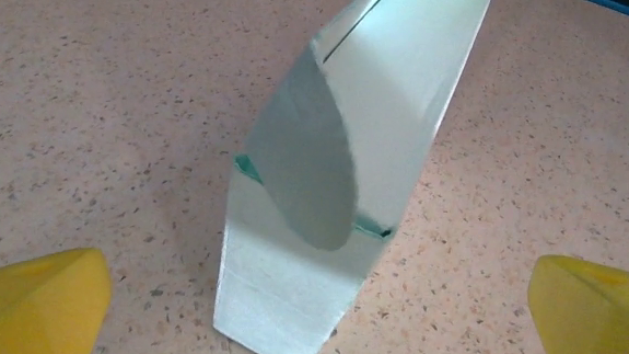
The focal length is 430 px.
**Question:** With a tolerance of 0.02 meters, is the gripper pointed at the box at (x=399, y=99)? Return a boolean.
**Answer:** False

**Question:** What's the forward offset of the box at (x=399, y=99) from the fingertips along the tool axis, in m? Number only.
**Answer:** 0.047

